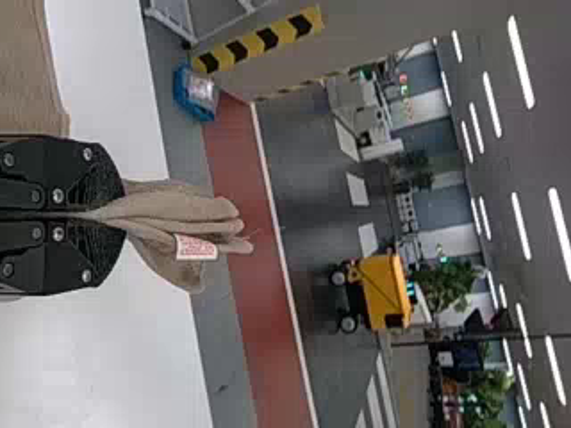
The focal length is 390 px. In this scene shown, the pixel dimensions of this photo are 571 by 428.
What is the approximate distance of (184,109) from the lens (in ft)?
7.02

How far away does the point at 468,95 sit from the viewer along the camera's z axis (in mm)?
9708

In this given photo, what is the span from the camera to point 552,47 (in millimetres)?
4442

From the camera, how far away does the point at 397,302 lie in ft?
13.04

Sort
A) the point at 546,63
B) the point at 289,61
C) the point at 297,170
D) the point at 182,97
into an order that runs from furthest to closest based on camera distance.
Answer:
the point at 546,63
the point at 297,170
the point at 289,61
the point at 182,97

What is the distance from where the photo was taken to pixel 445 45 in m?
11.11

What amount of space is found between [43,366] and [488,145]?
9780mm

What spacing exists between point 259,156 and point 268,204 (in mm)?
396

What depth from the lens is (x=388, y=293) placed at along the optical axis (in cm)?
400.0

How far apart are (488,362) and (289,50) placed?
13023 mm

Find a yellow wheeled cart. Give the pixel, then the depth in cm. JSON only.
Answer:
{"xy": [386, 293], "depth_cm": 400.3}

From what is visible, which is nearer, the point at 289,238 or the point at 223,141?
the point at 223,141

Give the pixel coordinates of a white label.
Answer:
(197, 248)

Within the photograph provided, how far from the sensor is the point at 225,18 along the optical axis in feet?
7.07

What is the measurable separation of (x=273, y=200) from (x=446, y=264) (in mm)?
7017

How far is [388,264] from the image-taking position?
13.435 ft

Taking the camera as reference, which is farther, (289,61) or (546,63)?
(546,63)

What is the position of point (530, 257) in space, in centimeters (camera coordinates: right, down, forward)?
(442.6, 79.3, 734.0)

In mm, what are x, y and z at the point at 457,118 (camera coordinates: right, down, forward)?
(5240, -2927, 12242)
